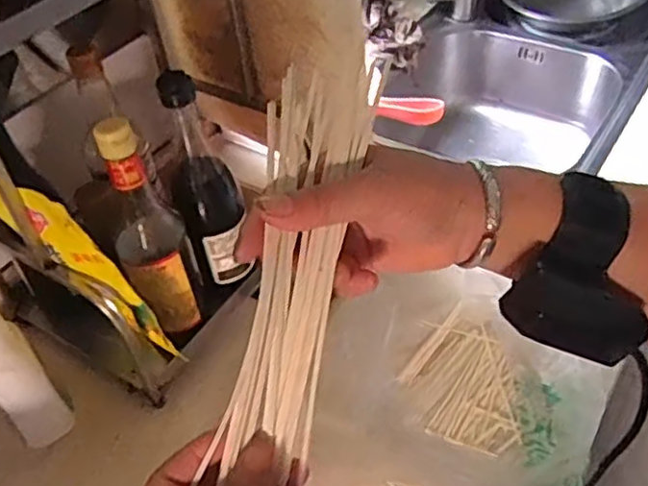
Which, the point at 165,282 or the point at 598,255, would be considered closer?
the point at 598,255

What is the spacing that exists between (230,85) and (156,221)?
0.776 feet

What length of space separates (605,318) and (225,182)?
0.402 m

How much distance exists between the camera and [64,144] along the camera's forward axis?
2.408ft

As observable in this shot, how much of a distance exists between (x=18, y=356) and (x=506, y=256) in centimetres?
43.1

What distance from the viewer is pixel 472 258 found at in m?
0.348

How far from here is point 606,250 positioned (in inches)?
13.12

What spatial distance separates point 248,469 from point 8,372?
13.98 inches

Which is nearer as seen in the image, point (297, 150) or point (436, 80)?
point (297, 150)

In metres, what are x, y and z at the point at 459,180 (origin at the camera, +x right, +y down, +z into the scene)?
(0.067, -0.031, 0.327)

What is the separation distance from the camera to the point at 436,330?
0.658 m

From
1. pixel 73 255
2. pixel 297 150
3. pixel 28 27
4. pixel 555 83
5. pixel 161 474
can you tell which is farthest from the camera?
pixel 555 83

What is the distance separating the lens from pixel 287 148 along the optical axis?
331mm

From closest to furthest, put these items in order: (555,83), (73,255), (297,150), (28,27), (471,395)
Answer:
(297,150), (28,27), (73,255), (471,395), (555,83)

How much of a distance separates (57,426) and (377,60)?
73.9 cm

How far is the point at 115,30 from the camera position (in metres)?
0.760

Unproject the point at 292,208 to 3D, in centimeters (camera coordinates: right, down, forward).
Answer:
(-1.5, -1.6, 30.8)

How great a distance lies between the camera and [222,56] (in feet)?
2.497

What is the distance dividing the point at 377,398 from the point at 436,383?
6.1 cm

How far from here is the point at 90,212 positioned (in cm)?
66.6

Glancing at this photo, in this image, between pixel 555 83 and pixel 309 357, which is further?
pixel 555 83

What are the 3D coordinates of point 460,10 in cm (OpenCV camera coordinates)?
(23.5, -40.3, 114.7)

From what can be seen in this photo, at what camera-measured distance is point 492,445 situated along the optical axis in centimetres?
58.9
